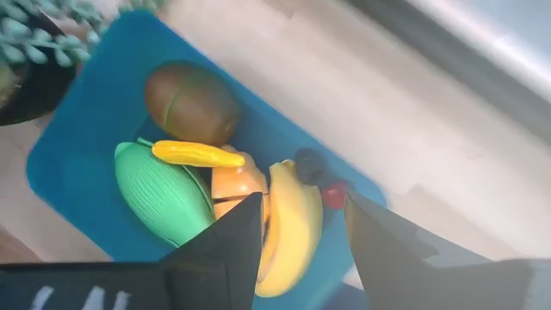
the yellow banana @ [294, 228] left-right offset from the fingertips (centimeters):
left: 0.2
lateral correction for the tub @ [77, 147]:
left
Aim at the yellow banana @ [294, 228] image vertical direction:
down
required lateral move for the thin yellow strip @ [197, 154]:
left
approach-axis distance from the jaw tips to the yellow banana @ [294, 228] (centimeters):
5.9
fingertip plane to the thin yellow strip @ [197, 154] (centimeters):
6.9
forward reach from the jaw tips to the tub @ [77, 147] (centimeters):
7.9
